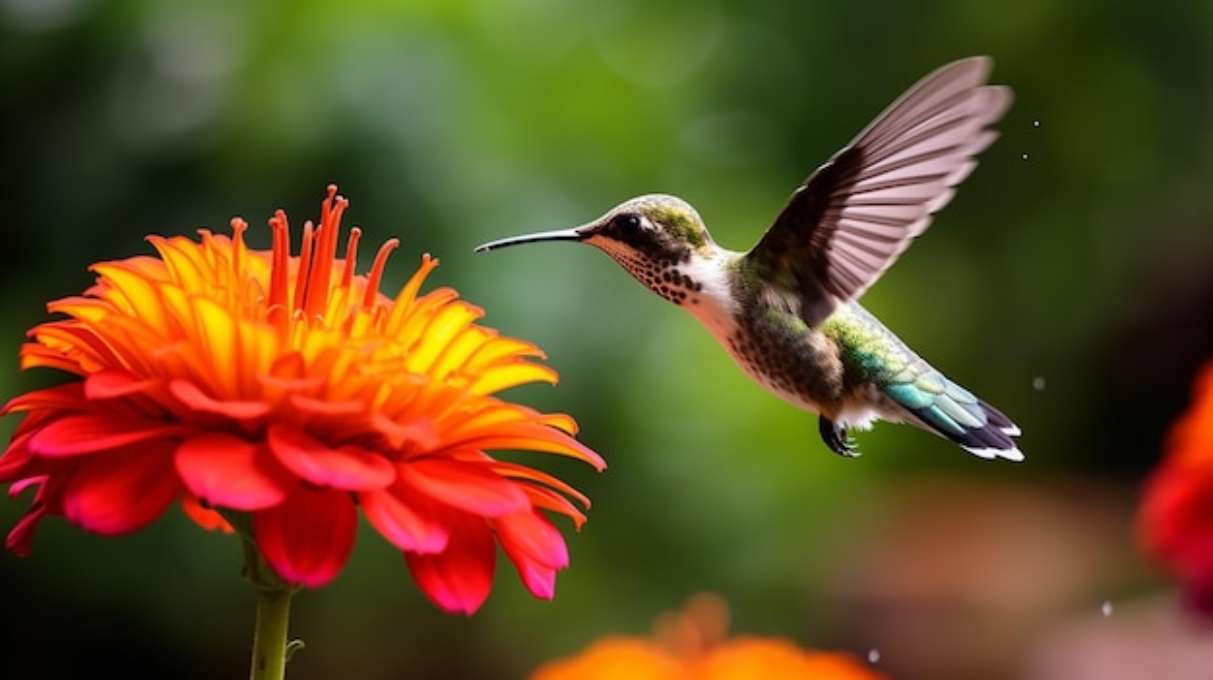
### wondering how long the hummingbird is
8.2 centimeters.

